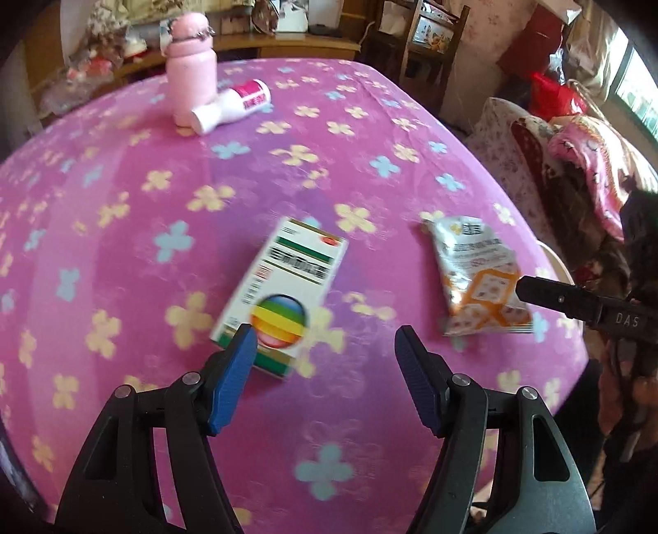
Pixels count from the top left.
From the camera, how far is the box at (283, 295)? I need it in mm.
About 152 millimeters from the camera.

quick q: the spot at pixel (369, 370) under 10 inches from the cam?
yes

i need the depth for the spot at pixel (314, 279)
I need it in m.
0.162 meters.

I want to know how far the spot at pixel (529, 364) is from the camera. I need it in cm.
I'd say 18.1 centimeters.

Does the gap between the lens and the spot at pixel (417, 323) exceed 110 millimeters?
yes

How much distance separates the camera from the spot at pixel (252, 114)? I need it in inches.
I'd estimate 12.0 inches.

